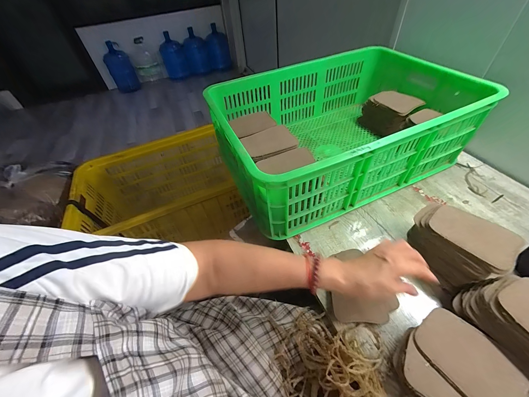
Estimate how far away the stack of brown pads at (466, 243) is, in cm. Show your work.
Opposite edges: (411, 227), (512, 272)
Physical span ≈ 20.5 cm
Apparent span = √((512 - 411)² + (272 - 227)²) = 111 px
Focal length ≈ 230 px
Depth = focal length × physical span / apparent span = 230 × 20.5 / 111 = 42.5 cm
